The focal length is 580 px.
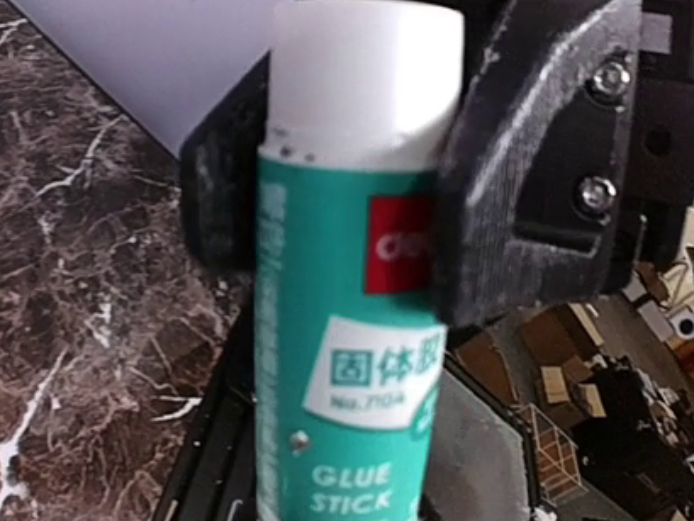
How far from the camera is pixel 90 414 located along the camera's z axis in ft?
1.274

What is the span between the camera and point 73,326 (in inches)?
16.56

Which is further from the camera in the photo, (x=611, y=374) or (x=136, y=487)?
(x=611, y=374)

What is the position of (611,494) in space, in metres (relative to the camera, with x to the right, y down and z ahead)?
(1.666, 1.496, 3.234)

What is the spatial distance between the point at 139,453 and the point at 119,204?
0.253 meters

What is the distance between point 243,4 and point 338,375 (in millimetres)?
650

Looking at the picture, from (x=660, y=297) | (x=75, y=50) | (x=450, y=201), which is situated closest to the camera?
(x=450, y=201)

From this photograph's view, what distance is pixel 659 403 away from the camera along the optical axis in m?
3.341

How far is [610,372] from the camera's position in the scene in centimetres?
346.9

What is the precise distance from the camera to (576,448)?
3.106 metres

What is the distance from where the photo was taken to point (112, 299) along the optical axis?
1.535ft

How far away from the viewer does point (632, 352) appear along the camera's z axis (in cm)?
396.1

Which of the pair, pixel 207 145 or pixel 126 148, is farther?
pixel 126 148

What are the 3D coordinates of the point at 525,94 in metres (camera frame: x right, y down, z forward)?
(0.020, -0.019, 0.062)

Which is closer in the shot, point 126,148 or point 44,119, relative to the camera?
point 44,119

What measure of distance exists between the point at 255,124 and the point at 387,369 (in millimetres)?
32

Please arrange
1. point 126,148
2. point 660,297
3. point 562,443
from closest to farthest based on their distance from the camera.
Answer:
point 126,148 → point 660,297 → point 562,443

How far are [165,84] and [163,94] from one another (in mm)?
14

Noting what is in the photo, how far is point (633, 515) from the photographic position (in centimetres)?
335.6

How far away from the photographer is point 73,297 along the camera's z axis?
43.7cm

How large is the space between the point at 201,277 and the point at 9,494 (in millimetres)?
306

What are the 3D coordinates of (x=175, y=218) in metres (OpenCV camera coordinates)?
(-0.181, -0.044, 0.599)

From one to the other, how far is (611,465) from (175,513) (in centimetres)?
338.1
